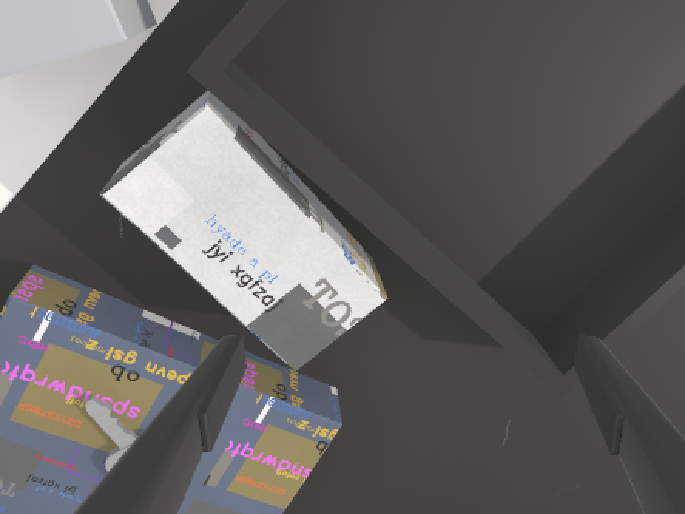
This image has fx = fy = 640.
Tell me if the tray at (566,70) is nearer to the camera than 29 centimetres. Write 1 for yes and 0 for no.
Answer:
1
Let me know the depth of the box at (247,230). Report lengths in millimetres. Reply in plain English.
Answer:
The estimated depth of the box at (247,230) from the camera is 190 millimetres.
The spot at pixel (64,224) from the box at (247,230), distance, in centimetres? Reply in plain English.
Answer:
The spot at pixel (64,224) and the box at (247,230) are 6.8 centimetres apart.
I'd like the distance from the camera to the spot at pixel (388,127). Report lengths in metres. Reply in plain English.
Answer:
The spot at pixel (388,127) lies at roughly 0.211 metres from the camera.
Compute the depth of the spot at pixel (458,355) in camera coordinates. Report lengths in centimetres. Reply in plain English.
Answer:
From the viewpoint of this photo, the spot at pixel (458,355) is 25.5 centimetres away.
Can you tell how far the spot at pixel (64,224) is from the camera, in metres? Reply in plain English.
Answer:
The range from the camera to the spot at pixel (64,224) is 0.216 metres.
